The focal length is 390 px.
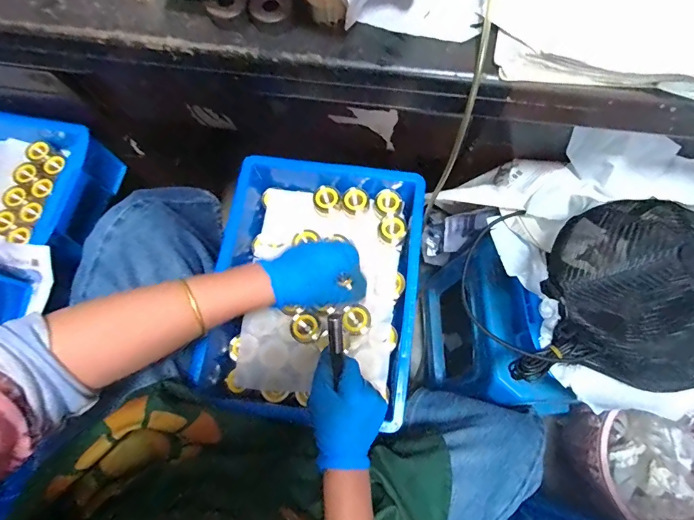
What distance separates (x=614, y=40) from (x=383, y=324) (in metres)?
0.411

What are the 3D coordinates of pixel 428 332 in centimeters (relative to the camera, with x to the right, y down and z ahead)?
(19.4, 17.0, 89.4)

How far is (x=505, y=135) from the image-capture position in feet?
1.774

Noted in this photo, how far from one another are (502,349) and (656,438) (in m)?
0.515

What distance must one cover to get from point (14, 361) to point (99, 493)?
0.176 metres

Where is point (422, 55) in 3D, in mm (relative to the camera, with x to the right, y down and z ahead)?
(73, -195, 366)

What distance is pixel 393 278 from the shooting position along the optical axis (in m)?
0.558

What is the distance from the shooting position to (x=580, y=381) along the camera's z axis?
0.462 meters

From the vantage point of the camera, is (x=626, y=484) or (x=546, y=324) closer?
(x=546, y=324)

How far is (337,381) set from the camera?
416 millimetres

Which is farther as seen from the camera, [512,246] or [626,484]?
[626,484]

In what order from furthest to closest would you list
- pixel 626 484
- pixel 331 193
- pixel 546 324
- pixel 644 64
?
1. pixel 626 484
2. pixel 331 193
3. pixel 546 324
4. pixel 644 64

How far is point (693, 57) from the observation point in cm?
33.3

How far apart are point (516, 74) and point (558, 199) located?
0.217 meters

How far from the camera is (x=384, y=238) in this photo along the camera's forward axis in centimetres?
56.4

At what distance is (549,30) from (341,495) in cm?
51.1

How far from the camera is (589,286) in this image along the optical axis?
0.361m

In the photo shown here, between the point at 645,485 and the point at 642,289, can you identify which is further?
the point at 645,485

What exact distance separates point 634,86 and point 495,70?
12.3cm

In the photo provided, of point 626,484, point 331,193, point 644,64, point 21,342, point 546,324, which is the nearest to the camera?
point 21,342

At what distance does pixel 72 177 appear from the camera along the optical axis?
2.008 ft

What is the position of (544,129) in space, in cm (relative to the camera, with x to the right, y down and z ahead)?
(27.1, -17.9, 51.0)

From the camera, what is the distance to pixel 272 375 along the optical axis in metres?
0.536
